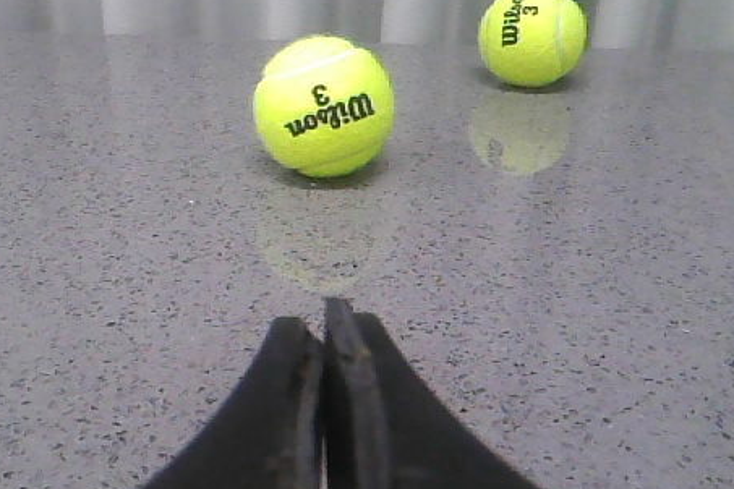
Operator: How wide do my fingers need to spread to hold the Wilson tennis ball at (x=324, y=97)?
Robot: Around 6.5cm across.
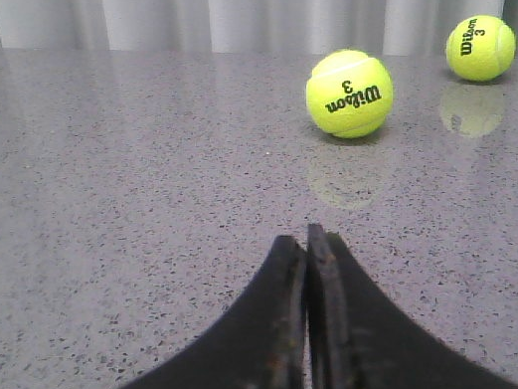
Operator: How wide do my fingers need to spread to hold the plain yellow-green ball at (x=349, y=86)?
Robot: Around 6.5cm across.
